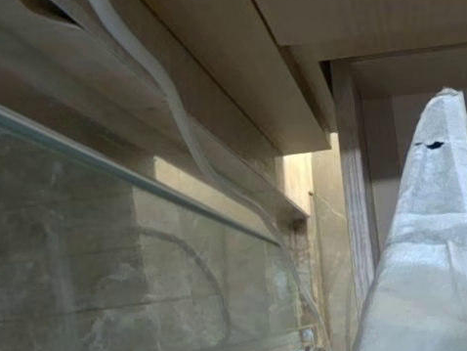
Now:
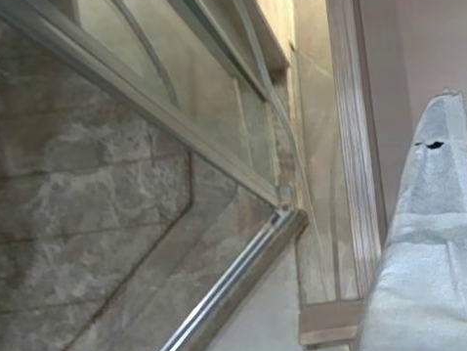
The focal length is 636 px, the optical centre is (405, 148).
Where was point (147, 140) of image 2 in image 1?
[187, 279]
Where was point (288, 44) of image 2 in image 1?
[307, 195]
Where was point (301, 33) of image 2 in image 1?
[318, 183]
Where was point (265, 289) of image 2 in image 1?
out of view
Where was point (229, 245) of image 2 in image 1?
out of view
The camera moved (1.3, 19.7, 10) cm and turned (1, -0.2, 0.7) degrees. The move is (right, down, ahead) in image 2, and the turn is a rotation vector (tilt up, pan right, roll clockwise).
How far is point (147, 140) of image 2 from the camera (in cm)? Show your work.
Match in image 1: (187, 279)
Lens distortion: small
With the camera's turn undone = (187, 279) rotated by (-1, 0.2, -0.7) degrees = (190, 293)
Disparity in y = 293 - 140 = 153 px
Pixels from centre = 293 - 148 = 145 px
Depth = (focal length · move down - pixels from centre · move ahead) / disparity = (636 · 19.7 - 145 · 10) / 153 = (12529.2 - 1450) / 153 = 11079.2 / 153 = 72.4 cm
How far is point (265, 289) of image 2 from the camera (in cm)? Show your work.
Match in image 1: out of view, so can't triangulate
Estimated depth ≈ 69.8 cm
